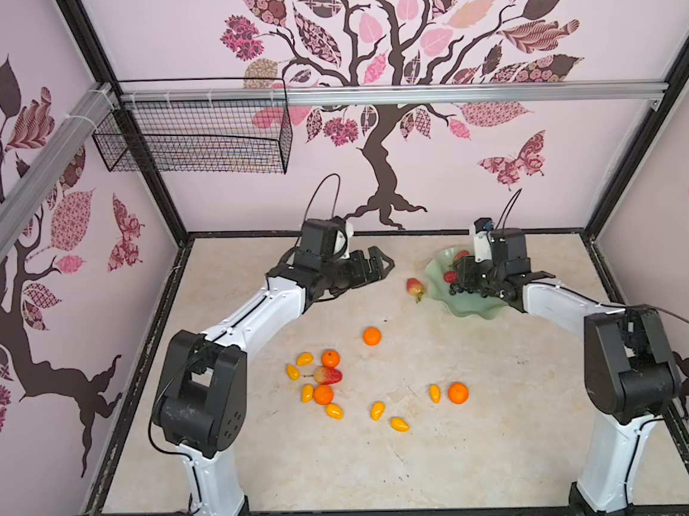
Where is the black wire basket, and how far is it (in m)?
(191, 126), 0.958 m
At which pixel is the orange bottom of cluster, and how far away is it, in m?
(323, 394), 0.906 m
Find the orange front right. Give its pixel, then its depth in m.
(457, 392), 0.913 m
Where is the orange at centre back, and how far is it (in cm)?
(372, 336), 99.4 cm
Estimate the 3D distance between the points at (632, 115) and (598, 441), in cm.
80.0
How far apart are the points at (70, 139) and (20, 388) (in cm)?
42.9
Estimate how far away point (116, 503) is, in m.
0.799
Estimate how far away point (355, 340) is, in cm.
101.1
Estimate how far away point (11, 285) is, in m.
0.683
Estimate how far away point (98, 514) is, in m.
0.806
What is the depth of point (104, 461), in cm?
89.7
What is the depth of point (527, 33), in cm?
86.8
